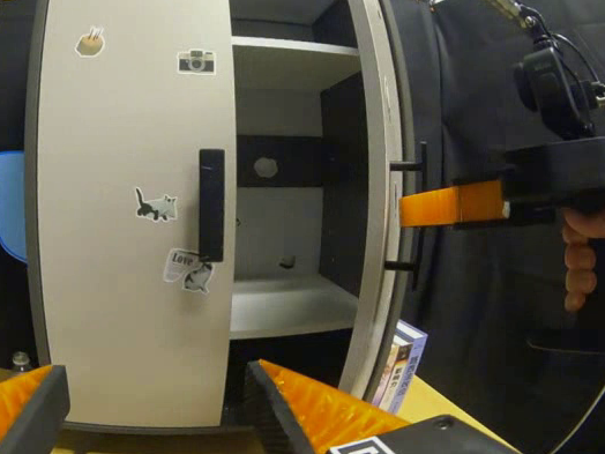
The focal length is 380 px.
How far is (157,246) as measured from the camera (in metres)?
0.44

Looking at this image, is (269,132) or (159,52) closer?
(159,52)

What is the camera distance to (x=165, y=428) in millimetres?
506

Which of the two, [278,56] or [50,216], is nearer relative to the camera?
[50,216]

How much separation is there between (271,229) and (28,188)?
20.47 inches

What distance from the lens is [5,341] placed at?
2.298 feet

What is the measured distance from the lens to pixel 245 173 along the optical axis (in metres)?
0.76

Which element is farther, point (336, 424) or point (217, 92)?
point (217, 92)

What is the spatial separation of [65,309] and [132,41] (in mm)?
422

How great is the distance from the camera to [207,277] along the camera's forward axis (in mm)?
468

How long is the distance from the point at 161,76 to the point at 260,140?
0.37m

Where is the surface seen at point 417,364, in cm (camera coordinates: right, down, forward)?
(26.0, 30.8, 69.4)

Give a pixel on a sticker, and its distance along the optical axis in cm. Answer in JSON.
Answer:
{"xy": [179, 265], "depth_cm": 45.2}

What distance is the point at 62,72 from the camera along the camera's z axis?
1.158 feet

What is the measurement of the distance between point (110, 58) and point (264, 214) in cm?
49.2

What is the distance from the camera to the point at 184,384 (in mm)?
494

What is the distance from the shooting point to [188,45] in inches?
16.14

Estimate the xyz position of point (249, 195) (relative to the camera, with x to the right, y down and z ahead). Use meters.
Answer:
(-0.110, -0.074, 0.771)
